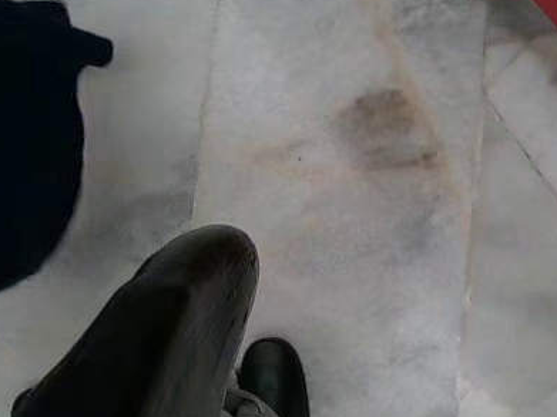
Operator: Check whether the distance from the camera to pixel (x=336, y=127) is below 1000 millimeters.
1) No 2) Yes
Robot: 2
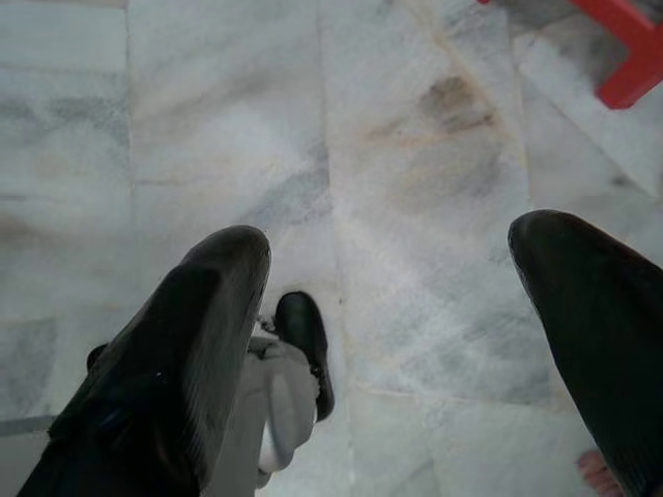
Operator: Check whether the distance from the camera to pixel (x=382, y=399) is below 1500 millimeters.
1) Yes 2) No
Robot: 1
